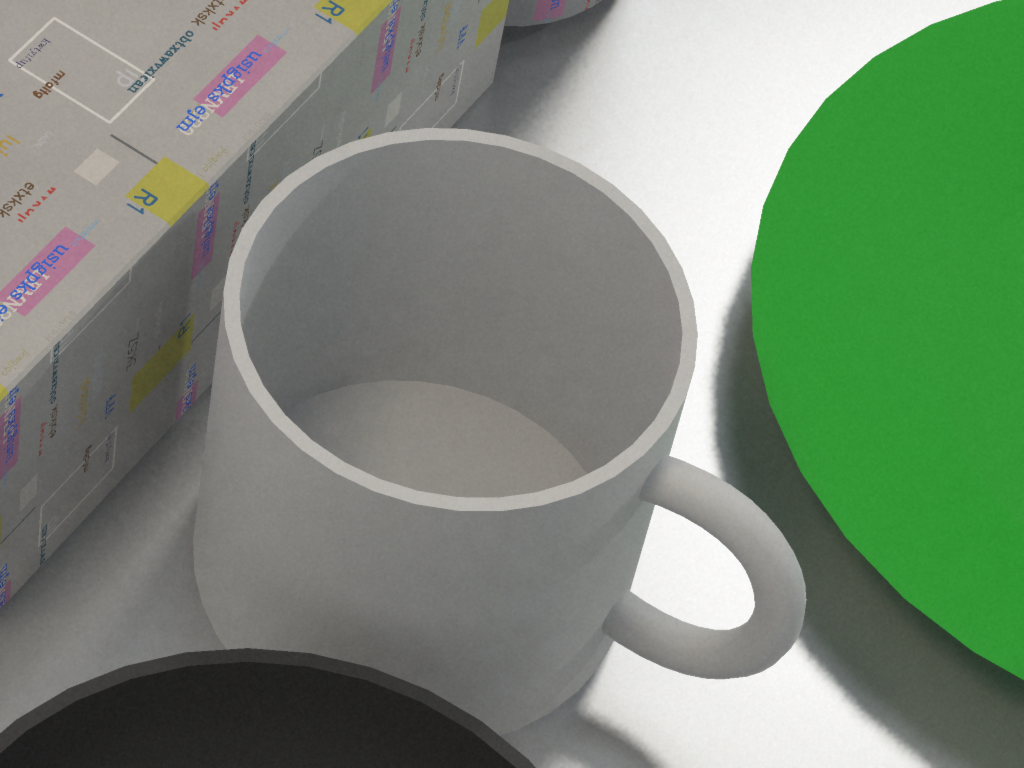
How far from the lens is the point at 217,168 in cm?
76.5

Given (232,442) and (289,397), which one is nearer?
(232,442)

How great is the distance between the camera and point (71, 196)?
75.6cm

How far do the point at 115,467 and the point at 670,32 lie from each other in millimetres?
184

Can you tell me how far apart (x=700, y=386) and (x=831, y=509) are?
0.175 feet

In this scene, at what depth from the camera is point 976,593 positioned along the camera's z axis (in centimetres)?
80.6

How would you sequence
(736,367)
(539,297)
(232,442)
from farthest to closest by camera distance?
(736,367) → (539,297) → (232,442)

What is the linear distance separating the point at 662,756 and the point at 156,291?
0.454ft

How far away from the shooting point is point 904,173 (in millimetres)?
874

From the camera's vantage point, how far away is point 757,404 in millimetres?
846

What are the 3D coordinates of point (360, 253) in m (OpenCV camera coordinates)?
(-0.031, -0.026, 0.791)

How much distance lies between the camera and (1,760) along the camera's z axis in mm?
717

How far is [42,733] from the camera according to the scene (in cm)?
72.3

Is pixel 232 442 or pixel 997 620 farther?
pixel 997 620

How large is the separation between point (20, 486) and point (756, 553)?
0.471ft

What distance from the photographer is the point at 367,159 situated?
2.512 feet

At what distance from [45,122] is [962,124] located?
22.6 cm

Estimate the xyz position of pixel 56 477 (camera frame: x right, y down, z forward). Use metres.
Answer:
(-0.090, 0.018, 0.776)

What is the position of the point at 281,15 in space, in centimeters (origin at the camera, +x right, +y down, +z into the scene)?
(-4.6, -7.4, 79.0)

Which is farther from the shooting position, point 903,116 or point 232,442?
point 903,116

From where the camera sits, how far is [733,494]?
73.9 cm

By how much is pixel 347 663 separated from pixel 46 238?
10.0 cm

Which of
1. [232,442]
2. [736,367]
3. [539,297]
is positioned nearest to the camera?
[232,442]
